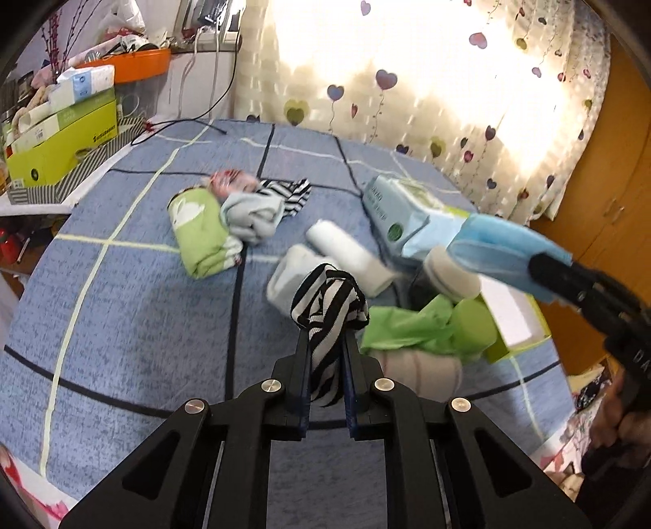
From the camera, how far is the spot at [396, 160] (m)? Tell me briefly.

From the lens, the spot at [396, 160] is about 0.598 m away.

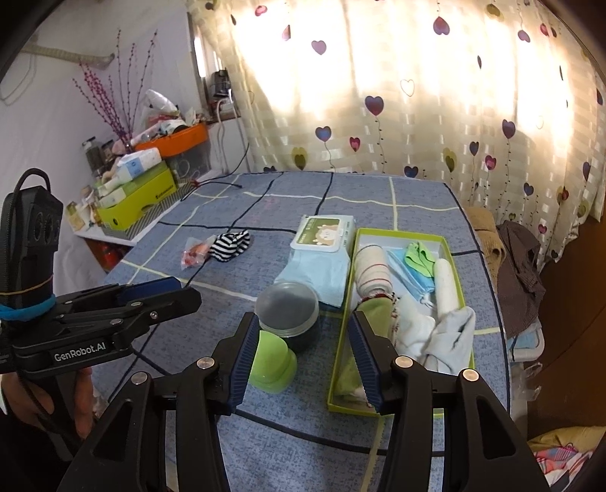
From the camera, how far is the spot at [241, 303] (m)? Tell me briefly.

From the lens, the spot at [241, 303] is about 0.329 m away.

